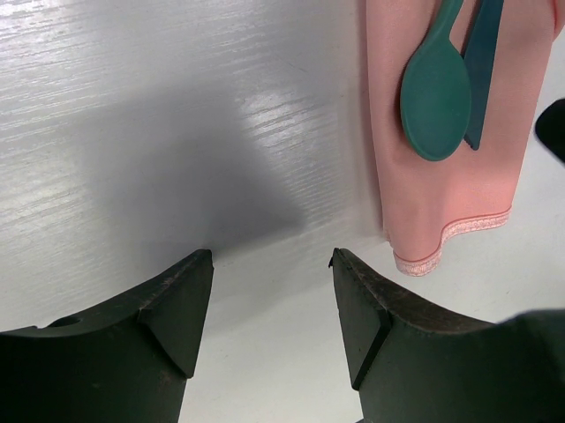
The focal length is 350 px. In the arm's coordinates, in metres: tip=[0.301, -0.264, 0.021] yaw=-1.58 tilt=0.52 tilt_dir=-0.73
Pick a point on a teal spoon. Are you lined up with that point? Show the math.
Teal spoon: at (436, 85)
Where the gripper would land: (263, 240)
Gap right in the image: about 0.067 m
Gap up in the image: about 0.066 m
Image right, in the arm's axes = (cos(yaw), sin(yaw)) = (cos(-1.58), sin(-1.58)) = (-0.009, -1.000)
Image up, in the arm's axes = (-sin(yaw), cos(yaw)) = (1.000, -0.009)
Move = gap right * image right + gap up * image up = 0.067 * (-0.009, -1.000) + 0.066 * (1.000, -0.009) = (0.065, -0.068) m
New position = tip + move = (0.301, -0.264) + (0.065, -0.068) = (0.366, -0.332) m
Length of the move = sqrt(0.065^2 + (-0.068)^2) = 0.094 m
Lined up (within 0.02 m)? 0.094 >= 0.02, so no
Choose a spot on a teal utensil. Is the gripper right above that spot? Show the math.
Teal utensil: at (481, 46)
Where the gripper would land: (263, 240)
Gap right in the image: about 0.089 m
Gap up in the image: about 0.079 m
Image right, in the arm's axes = (cos(yaw), sin(yaw)) = (cos(-1.58), sin(-1.58)) = (-0.009, -1.000)
Image up, in the arm's axes = (-sin(yaw), cos(yaw)) = (1.000, -0.009)
Move = gap right * image right + gap up * image up = 0.089 * (-0.009, -1.000) + 0.079 * (1.000, -0.009) = (0.078, -0.090) m
New position = tip + move = (0.301, -0.264) + (0.078, -0.090) = (0.379, -0.354) m
Length of the move = sqrt(0.078^2 + (-0.090)^2) = 0.119 m
Lined up (within 0.02 m)? 0.119 >= 0.02, so no
